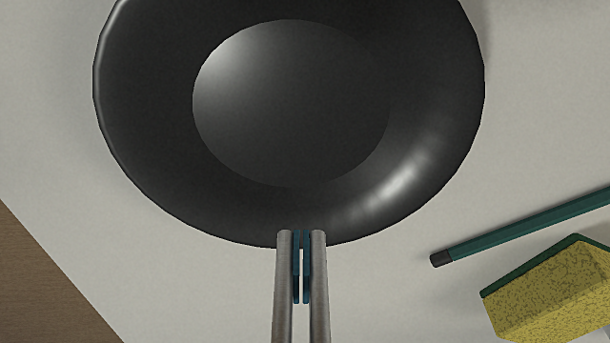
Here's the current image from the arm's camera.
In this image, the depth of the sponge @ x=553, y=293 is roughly 254 millimeters.
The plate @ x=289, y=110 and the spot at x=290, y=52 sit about 29 millimeters from each other.
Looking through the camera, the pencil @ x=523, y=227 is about 240 millimeters away.
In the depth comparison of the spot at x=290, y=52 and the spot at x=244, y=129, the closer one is the spot at x=290, y=52.
